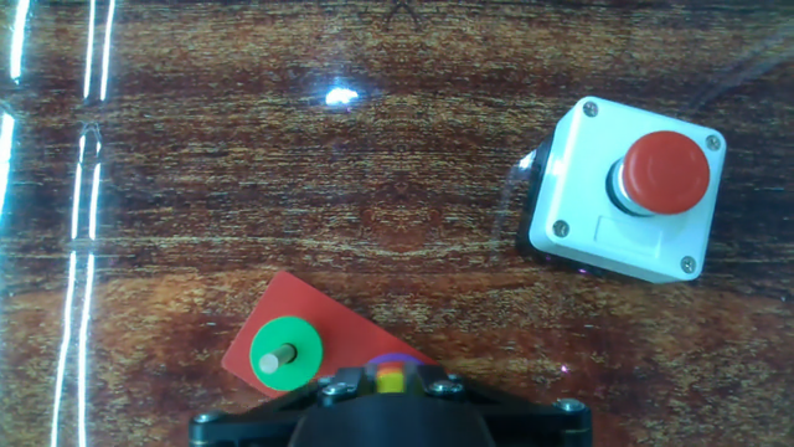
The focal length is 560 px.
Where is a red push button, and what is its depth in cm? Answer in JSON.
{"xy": [665, 163], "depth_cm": 22.1}
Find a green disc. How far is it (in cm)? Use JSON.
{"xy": [288, 329], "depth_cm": 25.3}
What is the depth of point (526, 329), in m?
0.31
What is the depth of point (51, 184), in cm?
31.3
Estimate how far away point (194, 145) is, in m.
0.32
